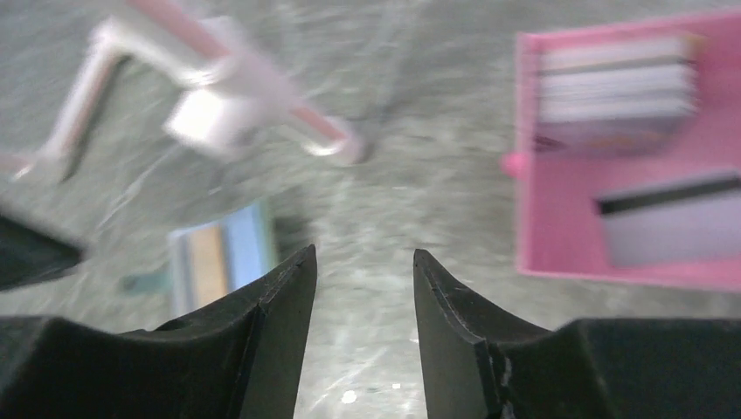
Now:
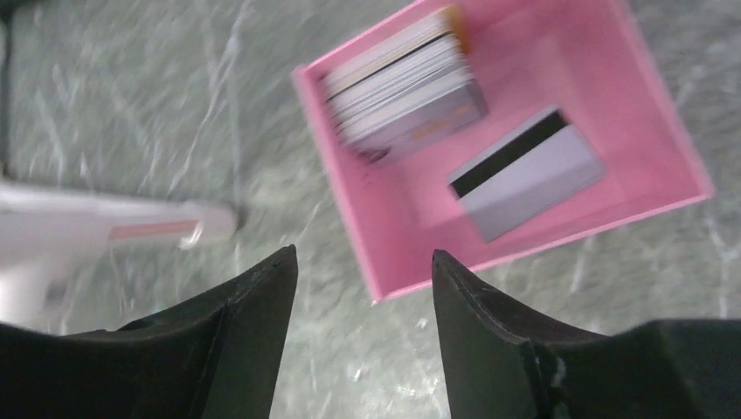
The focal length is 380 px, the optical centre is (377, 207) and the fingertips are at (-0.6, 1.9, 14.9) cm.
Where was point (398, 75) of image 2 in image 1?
[621, 80]
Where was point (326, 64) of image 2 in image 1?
[553, 42]
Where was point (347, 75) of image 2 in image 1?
[567, 60]
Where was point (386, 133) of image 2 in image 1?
[577, 129]
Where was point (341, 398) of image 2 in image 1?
[394, 356]
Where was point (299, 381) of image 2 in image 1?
[357, 324]
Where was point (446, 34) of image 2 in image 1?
[687, 62]
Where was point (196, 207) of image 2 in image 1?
[338, 124]
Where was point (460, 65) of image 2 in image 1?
[685, 95]
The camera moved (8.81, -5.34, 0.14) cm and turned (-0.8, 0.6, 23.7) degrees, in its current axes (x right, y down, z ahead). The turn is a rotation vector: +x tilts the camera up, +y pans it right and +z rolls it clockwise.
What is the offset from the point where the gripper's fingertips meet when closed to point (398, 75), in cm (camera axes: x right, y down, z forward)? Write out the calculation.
Same point in image 1: (621, 80)
Lens distortion: small
Without the rotation = (621, 80) rotated by (0.8, -0.6, -23.7) degrees = (545, -12)
Disparity in x = 545 - 398 = 147 px
Pixels from centre = 545 - 377 = 168 px
Depth = (focal length * move right - pixels from centre * move ahead) / disparity = (380 * 8.81 - 168 * 0.14) / 147 = (3347.8 - 23.52) / 147 = 3324.28 / 147 = 22.6 cm
Right of the camera = (x - centre x) * depth / focal length = (398 - 377) * 22.6 / 380 = 1.2 cm
Down from the camera = (y - centre y) * depth / focal length = (75 - 207) * 22.6 / 380 = -7.9 cm
Offset = (right, down, depth) - fingertips = (1.2, -7.9, 22.6) - (-0.6, 1.9, 14.9) = (1.8, -9.8, 7.7) cm
Is that point where the fingertips would close? no
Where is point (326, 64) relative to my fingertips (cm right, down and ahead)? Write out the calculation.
Same point in image 1: (553, 42)
Lens distortion: small
Without the rotation = (553, 42) rotated by (0.8, -0.6, -23.7) degrees = (467, -20)
Disparity in x = 467 - 326 = 141 px
Pixels from centre = 467 - 377 = 90 px
Depth = (focal length * move right - pixels from centre * move ahead) / disparity = (380 * 8.81 - 90 * 0.14) / 141 = (3347.8 - 12.6) / 141 = 3335.2 / 141 = 23.7 cm
Right of the camera = (x - centre x) * depth / focal length = (326 - 377) * 23.7 / 380 = -3.2 cm
Down from the camera = (y - centre y) * depth / focal length = (64 - 207) * 23.7 / 380 = -8.9 cm
Offset = (right, down, depth) - fingertips = (-3.2, -8.9, 23.7) - (-0.6, 1.9, 14.9) = (-2.6, -10.8, 8.8) cm
Is that point where the fingertips would close? no
